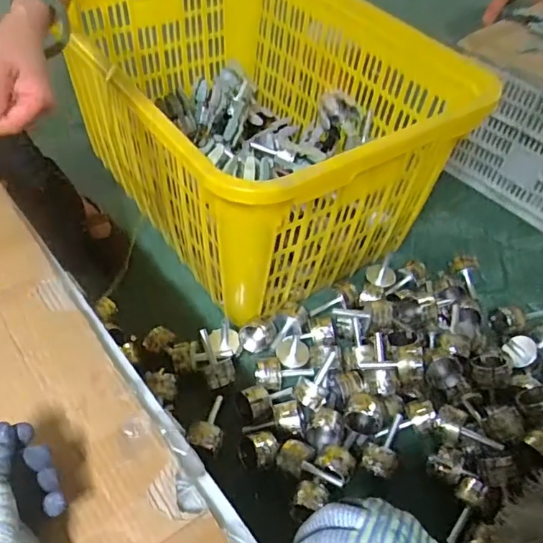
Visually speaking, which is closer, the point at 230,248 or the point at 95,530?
the point at 95,530

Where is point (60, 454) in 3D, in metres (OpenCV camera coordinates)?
(-0.180, 0.156, 0.417)

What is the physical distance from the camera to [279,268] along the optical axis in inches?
37.00

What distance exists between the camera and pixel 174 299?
3.478ft

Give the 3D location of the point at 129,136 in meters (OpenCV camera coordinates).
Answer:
(-0.280, -0.265, 1.014)

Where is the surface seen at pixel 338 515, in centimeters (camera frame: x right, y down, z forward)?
(4.6, 16.9, 34.4)

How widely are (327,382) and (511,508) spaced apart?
358 mm

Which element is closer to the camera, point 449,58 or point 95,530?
point 95,530

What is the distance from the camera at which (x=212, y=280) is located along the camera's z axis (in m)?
0.999

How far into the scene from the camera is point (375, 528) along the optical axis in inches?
12.79

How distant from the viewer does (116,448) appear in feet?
1.386

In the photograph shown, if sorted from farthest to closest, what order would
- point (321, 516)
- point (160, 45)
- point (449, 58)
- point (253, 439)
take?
1. point (160, 45)
2. point (449, 58)
3. point (253, 439)
4. point (321, 516)

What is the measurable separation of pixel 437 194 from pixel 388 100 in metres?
0.415

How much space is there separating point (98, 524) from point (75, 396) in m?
0.119

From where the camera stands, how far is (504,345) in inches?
41.95

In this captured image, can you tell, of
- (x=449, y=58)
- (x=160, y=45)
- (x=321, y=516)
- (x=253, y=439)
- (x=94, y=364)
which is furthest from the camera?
(x=160, y=45)

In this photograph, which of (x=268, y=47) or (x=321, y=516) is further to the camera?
(x=268, y=47)

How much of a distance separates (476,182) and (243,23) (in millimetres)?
828

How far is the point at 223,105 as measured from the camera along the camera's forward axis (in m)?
1.413

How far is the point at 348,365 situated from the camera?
0.953m

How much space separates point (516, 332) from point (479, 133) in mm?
685

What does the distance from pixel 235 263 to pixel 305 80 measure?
72.5 cm

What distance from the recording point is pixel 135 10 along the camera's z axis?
4.217 ft
